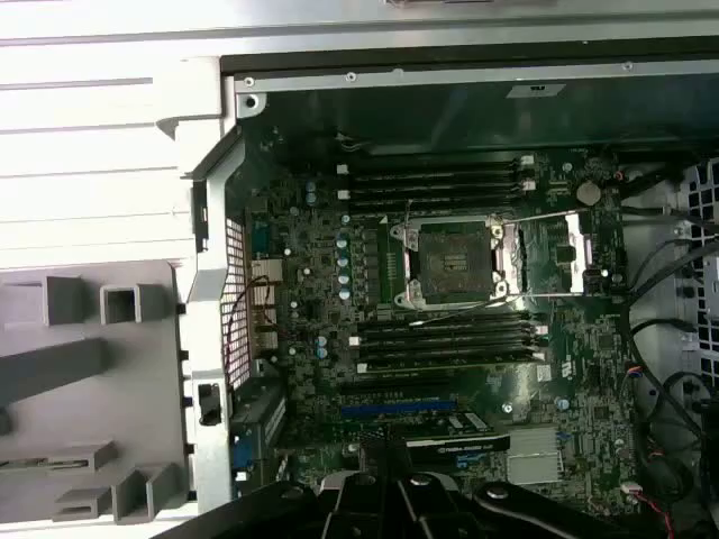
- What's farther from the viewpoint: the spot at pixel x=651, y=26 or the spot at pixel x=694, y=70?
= spot at pixel x=651, y=26
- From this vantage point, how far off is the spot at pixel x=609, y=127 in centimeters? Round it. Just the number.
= 32
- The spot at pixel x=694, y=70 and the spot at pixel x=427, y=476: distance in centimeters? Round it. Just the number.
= 24
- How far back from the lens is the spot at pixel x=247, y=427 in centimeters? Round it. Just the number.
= 25
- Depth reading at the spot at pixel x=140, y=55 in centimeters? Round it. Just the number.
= 39
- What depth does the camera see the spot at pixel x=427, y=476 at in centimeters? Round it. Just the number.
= 12
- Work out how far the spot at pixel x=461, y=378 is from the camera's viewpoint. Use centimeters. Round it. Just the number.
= 36
